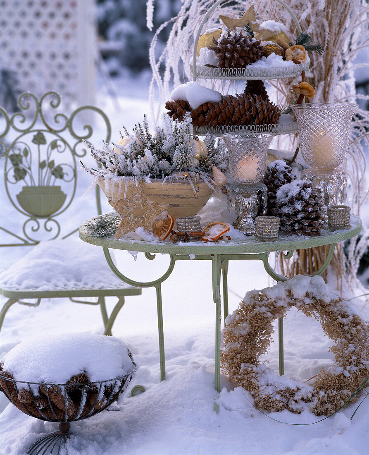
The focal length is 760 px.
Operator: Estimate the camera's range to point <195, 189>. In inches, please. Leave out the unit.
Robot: 62.9
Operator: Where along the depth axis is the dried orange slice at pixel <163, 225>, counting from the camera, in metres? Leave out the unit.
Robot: 1.604
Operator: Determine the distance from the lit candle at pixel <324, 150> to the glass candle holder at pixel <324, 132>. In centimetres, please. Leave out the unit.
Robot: 4.1
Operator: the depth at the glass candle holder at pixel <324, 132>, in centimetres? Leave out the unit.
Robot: 168.5
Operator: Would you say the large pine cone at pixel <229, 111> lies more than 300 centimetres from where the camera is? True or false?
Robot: false
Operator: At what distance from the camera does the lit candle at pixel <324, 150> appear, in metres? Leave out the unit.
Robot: 1.695
